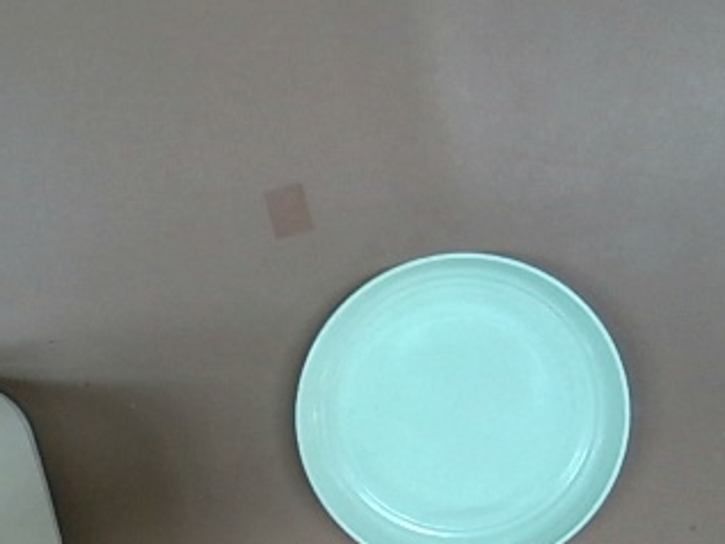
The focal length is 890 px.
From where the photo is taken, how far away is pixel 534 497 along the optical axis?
1.786 feet

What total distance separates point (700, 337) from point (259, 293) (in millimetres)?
271

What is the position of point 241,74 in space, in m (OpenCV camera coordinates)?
(-0.073, -0.117, 0.538)

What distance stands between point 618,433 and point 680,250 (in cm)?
11.6

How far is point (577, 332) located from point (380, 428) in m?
0.132

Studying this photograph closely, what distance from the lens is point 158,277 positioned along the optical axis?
54.8 cm

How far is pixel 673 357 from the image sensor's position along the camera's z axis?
1.793 feet

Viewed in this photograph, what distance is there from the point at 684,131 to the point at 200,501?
0.375m

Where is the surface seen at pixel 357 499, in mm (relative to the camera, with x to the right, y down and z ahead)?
(-3, 142, 542)

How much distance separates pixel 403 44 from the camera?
21.09 inches

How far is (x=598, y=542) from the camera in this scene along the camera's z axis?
0.556 metres

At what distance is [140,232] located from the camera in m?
0.546

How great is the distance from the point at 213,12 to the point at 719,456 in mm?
411

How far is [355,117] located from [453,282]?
114mm

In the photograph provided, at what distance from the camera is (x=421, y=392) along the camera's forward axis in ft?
1.780

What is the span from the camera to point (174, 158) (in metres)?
0.542

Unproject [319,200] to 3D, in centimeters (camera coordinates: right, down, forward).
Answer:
(-2.7, -4.3, 54.3)

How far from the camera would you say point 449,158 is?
54.0 centimetres
